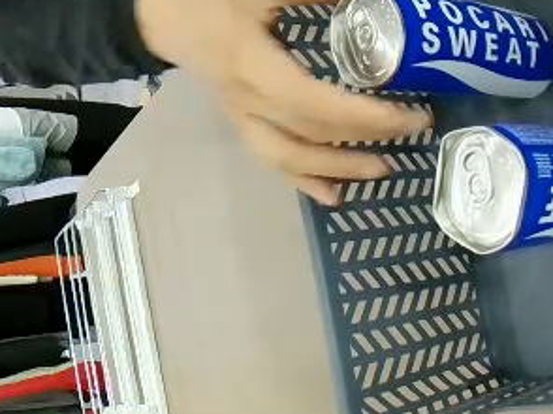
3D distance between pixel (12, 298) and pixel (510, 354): 1.311m
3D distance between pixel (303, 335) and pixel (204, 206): 0.262m
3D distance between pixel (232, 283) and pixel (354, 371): 0.449m
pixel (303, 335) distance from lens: 0.677m
